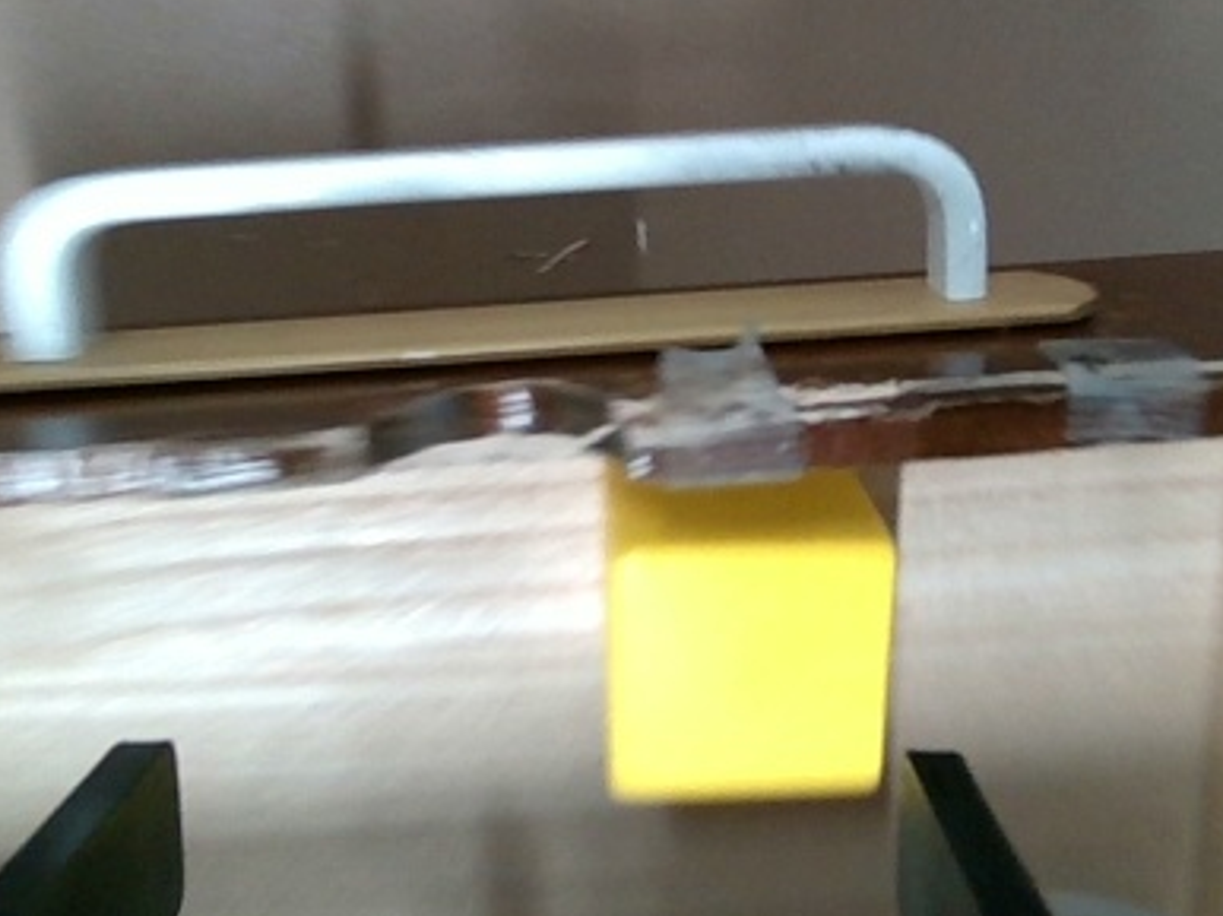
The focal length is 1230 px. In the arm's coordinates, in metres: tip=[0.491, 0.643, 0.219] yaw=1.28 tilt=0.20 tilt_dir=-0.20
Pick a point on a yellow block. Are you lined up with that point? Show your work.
Yellow block: pixel (746, 591)
Going straight down, the gripper lands at: (567, 450)
Error right in the picture ≈ 0.034 m
Error up in the picture ≈ -0.008 m
Picture right, in the arm's axes = (cos(yaw), sin(yaw)) = (cos(1.28), sin(1.28)) = (0.287, 0.958)
Picture up, in the arm's axes = (-sin(yaw), cos(yaw)) = (-0.958, 0.287)
Move = error right * picture right + error up * picture up = 0.034 * (0.287, 0.958) + (-0.008) * (-0.958, 0.287) = (0.017, 0.030) m
Goal = tip + move = (0.491, 0.643) + (0.017, 0.030) = (0.508, 0.673) m
Length of the move = sqrt(0.017^2 + 0.030^2) = 0.034 m
Lined up (within 0.02 m)? 0.034 >= 0.02, so no
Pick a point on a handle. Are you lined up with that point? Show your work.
Handle: pixel (49, 226)
Going straight down, the gripper lands at: (567, 450)
Error right in the picture ≈ -0.086 m
Error up in the picture ≈ 0.062 m
Picture right, in the arm's axes = (cos(yaw), sin(yaw)) = (cos(1.28), sin(1.28)) = (0.287, 0.958)
Picture up, in the arm's axes = (-sin(yaw), cos(yaw)) = (-0.958, 0.287)
Move = error right * picture right + error up * picture up = -0.086 * (0.287, 0.958) + 0.062 * (-0.958, 0.287) = (-0.084, -0.065) m
Goal = tip + move = (0.491, 0.643) + (-0.084, -0.065) = (0.407, 0.578) m
Length of the move = sqrt((-0.084)^2 + (-0.065)^2) = 0.106 m
Lined up (within 0.02 m)? 0.106 >= 0.02, so no
